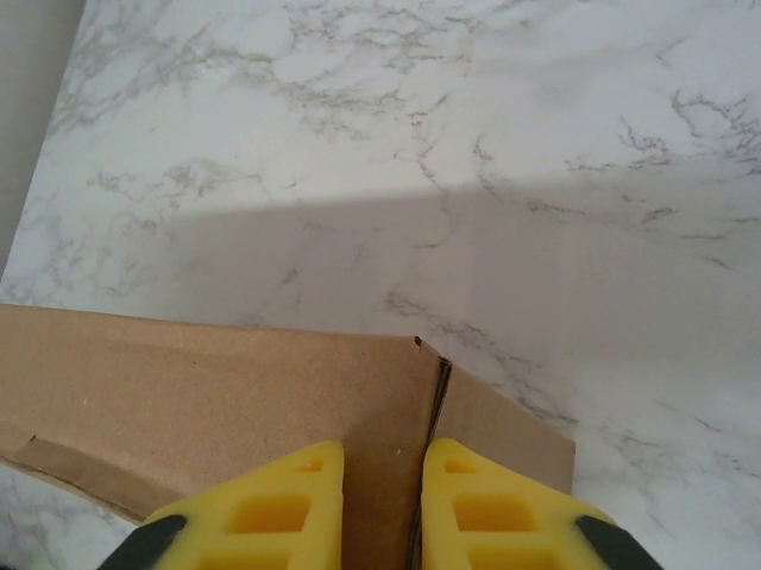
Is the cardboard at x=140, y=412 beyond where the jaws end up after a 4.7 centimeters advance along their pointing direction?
No.
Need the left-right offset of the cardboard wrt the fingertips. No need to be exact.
Left 7 centimeters.
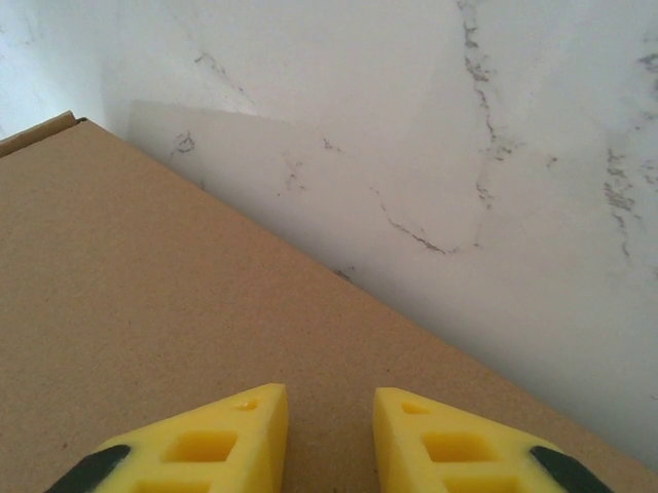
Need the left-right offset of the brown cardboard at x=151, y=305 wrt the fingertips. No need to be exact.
Left 5 centimeters.
